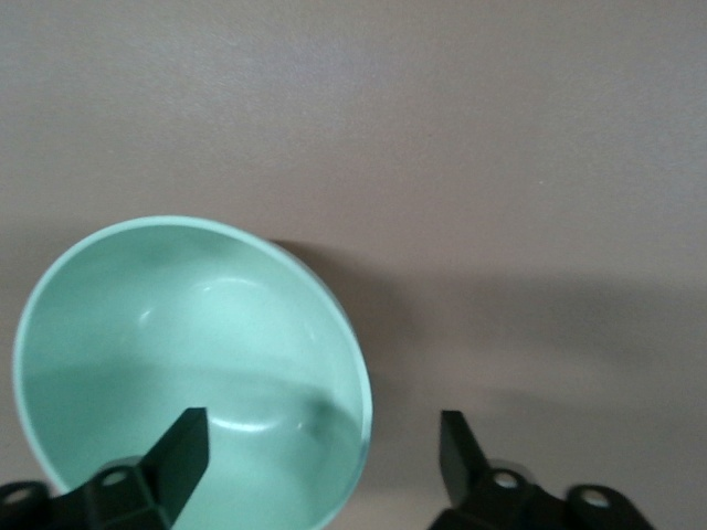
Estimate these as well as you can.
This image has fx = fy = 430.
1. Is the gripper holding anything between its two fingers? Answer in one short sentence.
The gripper isn't clamped on anything, though one finger overlaps the bowl in the view.
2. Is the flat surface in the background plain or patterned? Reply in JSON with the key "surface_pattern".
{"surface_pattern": "plain"}
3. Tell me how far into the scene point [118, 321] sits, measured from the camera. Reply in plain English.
18.5 centimeters from the camera.
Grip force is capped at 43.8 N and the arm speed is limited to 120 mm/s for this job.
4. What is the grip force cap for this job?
43.8 N
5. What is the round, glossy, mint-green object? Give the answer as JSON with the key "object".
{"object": "bowl"}
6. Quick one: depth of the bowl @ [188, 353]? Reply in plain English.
I'd say 20.1 centimeters.
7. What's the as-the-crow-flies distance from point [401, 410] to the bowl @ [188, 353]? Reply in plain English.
Somewhere around 10.5 centimeters.
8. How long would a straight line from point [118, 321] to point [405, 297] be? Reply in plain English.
Straight line: 12.7 centimeters.
